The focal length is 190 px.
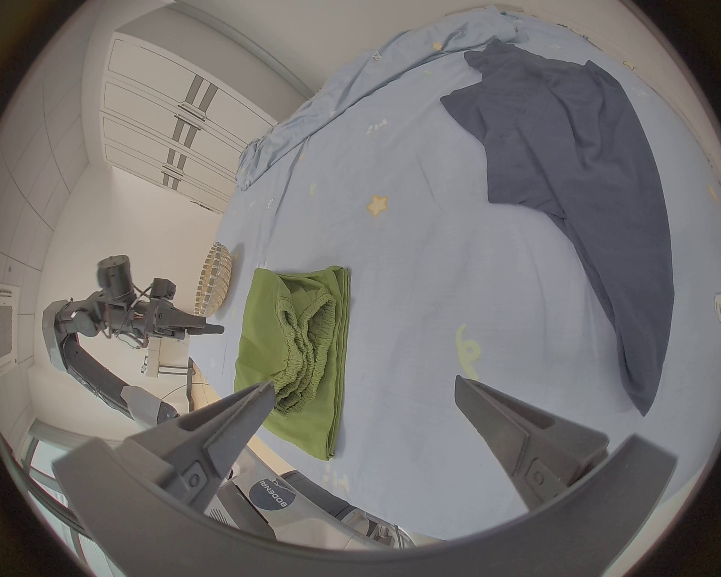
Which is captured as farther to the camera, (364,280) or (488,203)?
(364,280)

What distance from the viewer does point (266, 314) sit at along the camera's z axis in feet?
0.930

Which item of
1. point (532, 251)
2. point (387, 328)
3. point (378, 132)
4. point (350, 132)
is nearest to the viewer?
point (532, 251)

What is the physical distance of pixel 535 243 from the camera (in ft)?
0.477

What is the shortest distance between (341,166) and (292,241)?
19.4 cm

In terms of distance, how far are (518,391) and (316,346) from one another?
23.8 cm

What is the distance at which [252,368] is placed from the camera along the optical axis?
27.7 centimetres

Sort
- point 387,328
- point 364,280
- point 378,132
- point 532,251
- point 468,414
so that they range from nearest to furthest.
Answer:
point 468,414, point 532,251, point 387,328, point 364,280, point 378,132

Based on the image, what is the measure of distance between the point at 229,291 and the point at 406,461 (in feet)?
2.180

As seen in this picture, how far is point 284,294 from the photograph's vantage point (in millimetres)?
259

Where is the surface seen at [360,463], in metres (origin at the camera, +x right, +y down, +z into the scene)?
(0.001, 0.213, 0.187)

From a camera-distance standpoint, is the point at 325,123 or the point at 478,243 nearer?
the point at 478,243

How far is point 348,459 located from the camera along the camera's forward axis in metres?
0.197

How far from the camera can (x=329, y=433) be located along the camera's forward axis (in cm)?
21.0

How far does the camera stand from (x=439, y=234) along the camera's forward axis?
21.1cm

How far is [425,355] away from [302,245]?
0.302 metres

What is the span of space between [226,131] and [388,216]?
5.243 ft

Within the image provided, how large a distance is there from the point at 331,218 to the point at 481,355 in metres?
0.311

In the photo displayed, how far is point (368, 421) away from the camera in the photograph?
0.199 m

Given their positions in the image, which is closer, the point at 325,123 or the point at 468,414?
the point at 468,414

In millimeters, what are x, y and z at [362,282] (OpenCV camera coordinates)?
(4, -9, 259)

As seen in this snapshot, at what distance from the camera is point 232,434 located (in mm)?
51

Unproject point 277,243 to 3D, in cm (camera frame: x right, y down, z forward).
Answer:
(-19.8, -10.8, 44.0)
